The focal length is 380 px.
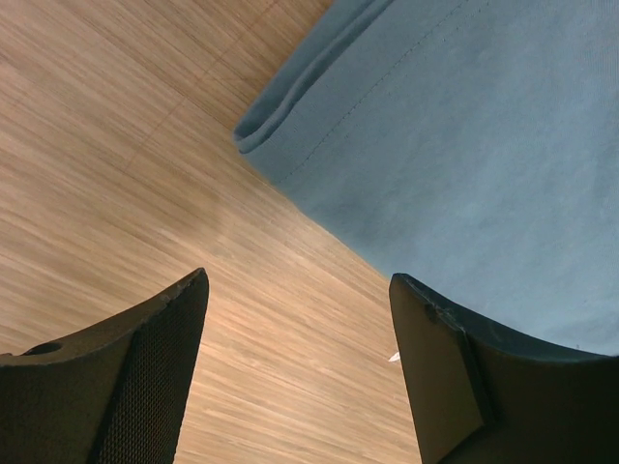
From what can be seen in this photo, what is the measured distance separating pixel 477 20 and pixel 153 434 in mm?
164

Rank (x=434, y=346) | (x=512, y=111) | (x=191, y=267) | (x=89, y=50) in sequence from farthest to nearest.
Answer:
(x=191, y=267), (x=512, y=111), (x=89, y=50), (x=434, y=346)

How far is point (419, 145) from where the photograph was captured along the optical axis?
0.506ft

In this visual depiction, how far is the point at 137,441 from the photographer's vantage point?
0.09 m

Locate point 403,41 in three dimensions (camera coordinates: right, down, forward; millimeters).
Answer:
(33, -68, 132)

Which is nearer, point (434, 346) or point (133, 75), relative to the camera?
point (434, 346)

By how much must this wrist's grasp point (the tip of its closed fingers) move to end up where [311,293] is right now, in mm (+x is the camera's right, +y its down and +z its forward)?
(4, 11, 40)

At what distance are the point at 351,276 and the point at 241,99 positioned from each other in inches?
3.83

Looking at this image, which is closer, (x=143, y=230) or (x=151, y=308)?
(x=151, y=308)

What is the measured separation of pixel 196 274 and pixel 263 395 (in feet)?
0.39

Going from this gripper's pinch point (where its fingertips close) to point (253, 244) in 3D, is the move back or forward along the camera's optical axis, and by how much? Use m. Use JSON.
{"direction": "forward", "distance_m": 0.021}

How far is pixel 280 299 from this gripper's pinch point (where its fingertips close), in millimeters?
44

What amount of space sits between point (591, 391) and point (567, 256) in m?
0.18

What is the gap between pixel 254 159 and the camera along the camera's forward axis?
0.15 m

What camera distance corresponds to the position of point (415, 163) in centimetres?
15.8

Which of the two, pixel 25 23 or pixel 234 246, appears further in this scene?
pixel 234 246

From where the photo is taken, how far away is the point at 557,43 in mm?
140

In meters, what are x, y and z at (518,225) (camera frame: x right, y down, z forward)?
(0.101, -0.004, 0.183)

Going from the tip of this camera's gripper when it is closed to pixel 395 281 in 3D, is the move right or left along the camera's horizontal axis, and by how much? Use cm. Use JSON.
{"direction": "right", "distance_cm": 3.6}

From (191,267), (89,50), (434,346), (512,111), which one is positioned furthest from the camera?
(191,267)

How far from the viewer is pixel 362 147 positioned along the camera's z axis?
15.1cm

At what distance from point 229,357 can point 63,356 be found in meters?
0.15

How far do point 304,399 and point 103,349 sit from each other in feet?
0.60

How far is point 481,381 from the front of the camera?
0.249 ft

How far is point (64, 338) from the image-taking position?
0.276 ft

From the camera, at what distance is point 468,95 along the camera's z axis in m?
0.15

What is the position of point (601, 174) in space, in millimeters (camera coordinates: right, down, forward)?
(134, -28, 173)
